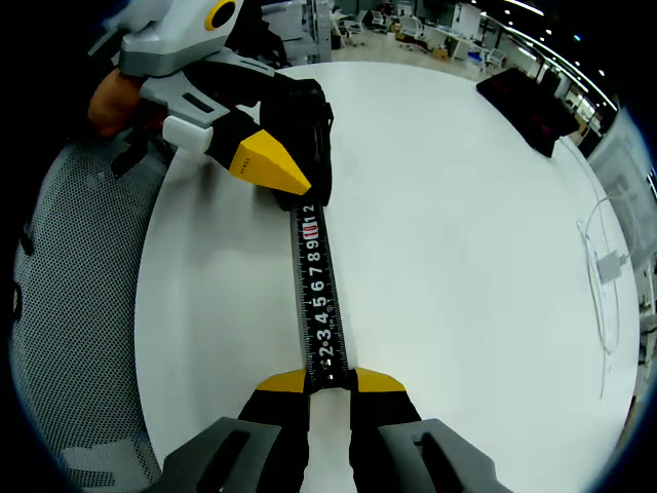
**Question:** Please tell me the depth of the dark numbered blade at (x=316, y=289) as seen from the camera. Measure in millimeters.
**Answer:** It's about 123mm away.

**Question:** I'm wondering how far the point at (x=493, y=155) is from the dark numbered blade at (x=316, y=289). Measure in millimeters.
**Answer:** It's about 276mm.

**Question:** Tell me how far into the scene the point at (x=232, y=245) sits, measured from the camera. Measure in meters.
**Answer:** Roughly 0.161m from the viewpoint.

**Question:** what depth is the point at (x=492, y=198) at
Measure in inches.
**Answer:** The point at (x=492, y=198) sits about 6.8in away.

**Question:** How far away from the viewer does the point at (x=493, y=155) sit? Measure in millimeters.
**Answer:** Approximately 198mm.

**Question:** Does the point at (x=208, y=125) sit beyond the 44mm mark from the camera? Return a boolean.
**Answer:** True

